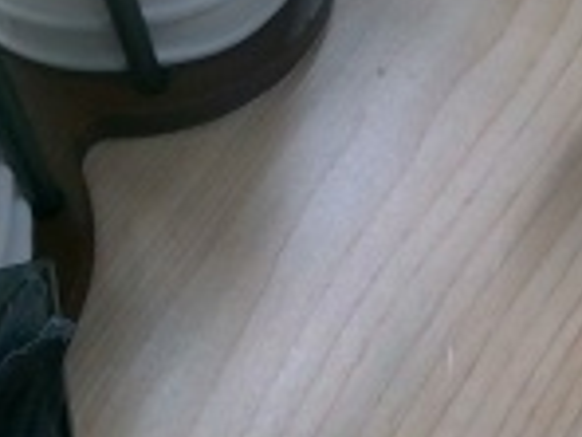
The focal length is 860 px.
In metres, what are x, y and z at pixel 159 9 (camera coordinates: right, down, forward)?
(-0.027, -0.043, 0.187)

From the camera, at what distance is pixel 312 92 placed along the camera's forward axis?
0.712ft

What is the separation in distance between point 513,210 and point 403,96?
41 millimetres

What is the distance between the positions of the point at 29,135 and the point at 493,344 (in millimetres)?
106

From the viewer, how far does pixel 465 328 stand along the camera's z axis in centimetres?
18.9

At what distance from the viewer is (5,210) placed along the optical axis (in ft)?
0.553

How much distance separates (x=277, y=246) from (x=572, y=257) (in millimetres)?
69

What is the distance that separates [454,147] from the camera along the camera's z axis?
21.0 cm

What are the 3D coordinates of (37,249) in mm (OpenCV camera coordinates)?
(-53, 7, 187)

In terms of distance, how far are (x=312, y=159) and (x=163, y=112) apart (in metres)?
0.036

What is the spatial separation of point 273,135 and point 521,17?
0.249 feet

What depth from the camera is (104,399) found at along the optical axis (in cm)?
18.2

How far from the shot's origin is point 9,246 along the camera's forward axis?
0.171m

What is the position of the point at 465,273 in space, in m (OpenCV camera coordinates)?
(0.041, 0.013, 0.195)

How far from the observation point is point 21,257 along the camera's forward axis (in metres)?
0.178

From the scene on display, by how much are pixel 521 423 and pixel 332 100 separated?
91 millimetres

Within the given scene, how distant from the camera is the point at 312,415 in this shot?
7.11 inches

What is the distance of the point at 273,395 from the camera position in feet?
0.598
